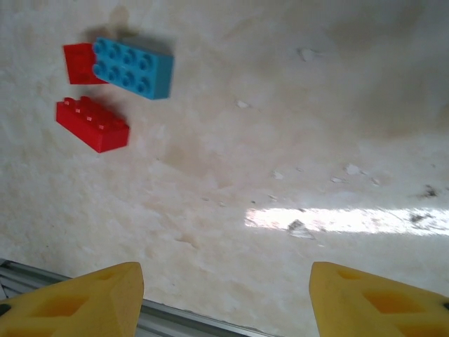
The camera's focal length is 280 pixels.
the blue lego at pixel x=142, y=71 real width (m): 0.03
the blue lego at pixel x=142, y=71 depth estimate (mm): 194
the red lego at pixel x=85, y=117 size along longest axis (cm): 7
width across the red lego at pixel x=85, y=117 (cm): 4
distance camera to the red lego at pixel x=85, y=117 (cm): 24
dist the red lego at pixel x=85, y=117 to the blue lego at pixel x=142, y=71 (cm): 8
